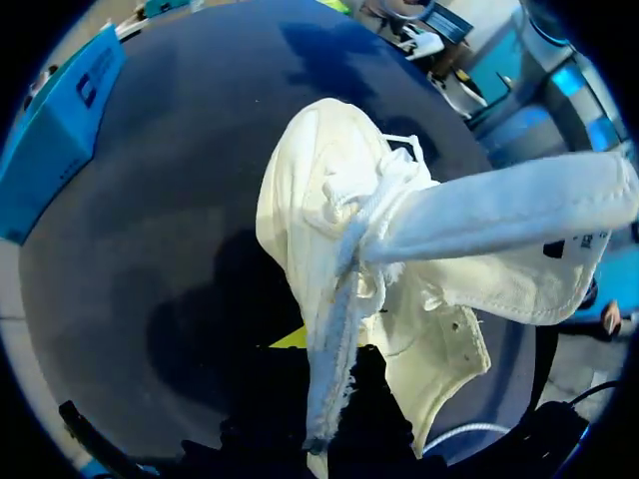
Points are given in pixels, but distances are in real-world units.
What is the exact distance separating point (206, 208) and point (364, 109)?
234 mm

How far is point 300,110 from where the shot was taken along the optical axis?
0.709ft

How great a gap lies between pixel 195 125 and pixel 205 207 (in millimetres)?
110

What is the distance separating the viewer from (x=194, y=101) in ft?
0.623

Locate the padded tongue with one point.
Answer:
[498, 229]

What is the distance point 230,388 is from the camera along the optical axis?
144mm

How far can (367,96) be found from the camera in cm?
24.9

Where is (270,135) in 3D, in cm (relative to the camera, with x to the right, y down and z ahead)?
(-5.1, -11.7, 20.0)

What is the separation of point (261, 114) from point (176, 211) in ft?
0.467

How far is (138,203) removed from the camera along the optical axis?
155 millimetres

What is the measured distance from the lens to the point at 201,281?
159 mm

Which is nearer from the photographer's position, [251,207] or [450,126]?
[251,207]

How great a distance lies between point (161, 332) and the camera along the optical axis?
139 mm

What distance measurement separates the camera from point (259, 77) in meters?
0.217

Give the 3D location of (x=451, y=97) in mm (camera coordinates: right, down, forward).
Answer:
(1172, -1288, 1223)

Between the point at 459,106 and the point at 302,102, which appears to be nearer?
the point at 302,102

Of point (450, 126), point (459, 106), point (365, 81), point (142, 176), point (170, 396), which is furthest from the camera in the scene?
point (459, 106)

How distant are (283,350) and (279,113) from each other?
0.249m
